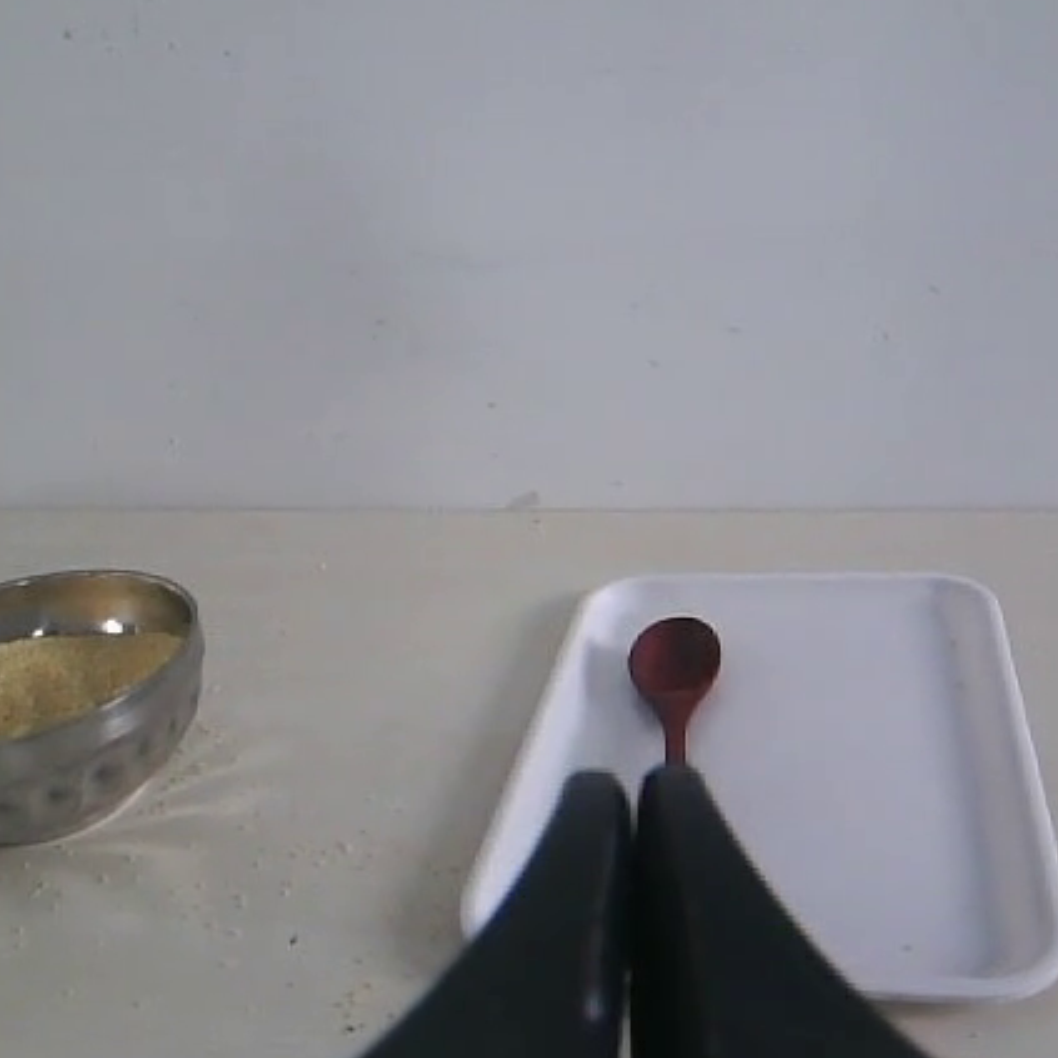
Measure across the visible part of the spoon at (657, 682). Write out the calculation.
Real size ≈ 3.4 cm
Opposite edges: (627, 672), (701, 698)
Size in pixels = √((701 − 627)² + (698 − 672)²) = 78 px
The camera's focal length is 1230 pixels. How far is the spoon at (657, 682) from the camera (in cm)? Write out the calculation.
Distance = focal length × real size / size in pixels = 1230 × 3.4 / 78 = 53.6 cm
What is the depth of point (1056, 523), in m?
0.660
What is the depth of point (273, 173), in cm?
65.0
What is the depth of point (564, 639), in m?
0.590
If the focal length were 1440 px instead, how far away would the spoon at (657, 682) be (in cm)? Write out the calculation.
Distance = focal length × real size / size in pixels = 1440 × 3.4 / 78 = 62.8 cm
